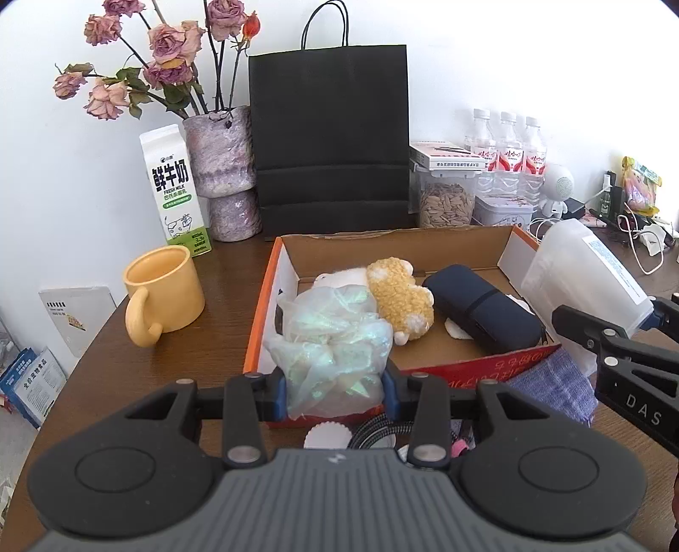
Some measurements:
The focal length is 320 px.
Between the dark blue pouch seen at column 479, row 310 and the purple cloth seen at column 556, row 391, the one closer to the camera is the purple cloth.
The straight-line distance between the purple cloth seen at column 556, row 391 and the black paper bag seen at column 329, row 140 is 45.5 centimetres.
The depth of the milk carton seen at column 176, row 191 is 45.6 centimetres.
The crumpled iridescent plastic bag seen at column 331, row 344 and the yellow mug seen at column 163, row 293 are 28.4 centimetres apart.
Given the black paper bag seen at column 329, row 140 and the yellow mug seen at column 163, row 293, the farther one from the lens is the black paper bag.
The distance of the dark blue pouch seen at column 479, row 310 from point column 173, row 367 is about 33.1 centimetres.
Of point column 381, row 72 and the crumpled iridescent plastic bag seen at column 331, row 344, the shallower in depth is the crumpled iridescent plastic bag seen at column 331, row 344.
